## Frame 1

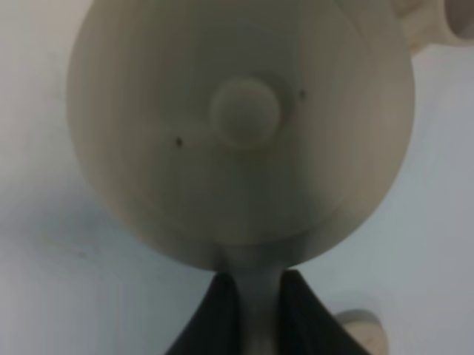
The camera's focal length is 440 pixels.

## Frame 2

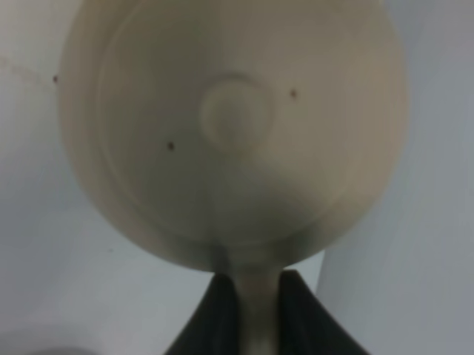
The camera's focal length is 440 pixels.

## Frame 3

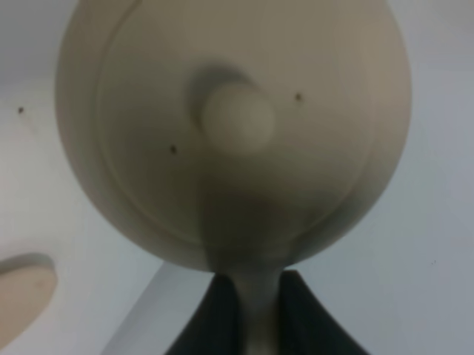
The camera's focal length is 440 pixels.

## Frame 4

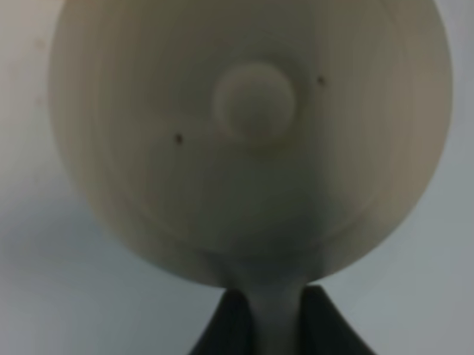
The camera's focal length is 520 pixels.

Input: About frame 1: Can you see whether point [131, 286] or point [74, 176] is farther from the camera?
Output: Depth comparison of point [131, 286] and point [74, 176]: the farther is point [131, 286].
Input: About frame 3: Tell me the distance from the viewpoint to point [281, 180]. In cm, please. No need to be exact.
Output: Point [281, 180] has a depth from the camera of 16cm.
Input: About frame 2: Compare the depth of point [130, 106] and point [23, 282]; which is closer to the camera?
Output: Out of point [130, 106] and point [23, 282], closest to the camera is point [130, 106].
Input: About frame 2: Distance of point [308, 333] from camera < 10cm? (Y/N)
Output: Y
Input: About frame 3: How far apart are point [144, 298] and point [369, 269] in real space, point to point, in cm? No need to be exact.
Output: The distance from point [144, 298] to point [369, 269] is 28cm.
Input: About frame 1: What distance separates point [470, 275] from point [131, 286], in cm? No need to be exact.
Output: Measured point to point, point [470, 275] and point [131, 286] are 30cm apart.
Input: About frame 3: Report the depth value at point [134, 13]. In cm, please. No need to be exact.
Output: Point [134, 13] appears at a camera distance of 14cm.
